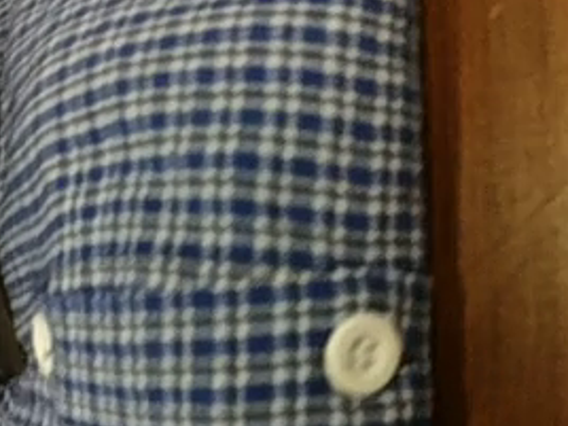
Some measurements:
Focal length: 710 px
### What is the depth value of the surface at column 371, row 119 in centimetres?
10.9 centimeters

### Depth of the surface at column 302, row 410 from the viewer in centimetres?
9.8 centimeters

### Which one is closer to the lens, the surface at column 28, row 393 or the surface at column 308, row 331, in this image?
The surface at column 308, row 331

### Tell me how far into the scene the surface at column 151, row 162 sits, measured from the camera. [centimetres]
11.2 centimeters

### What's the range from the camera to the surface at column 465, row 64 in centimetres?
12.5 centimeters

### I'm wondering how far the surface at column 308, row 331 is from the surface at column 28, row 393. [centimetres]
10.8 centimeters

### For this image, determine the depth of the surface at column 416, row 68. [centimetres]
11.8 centimeters

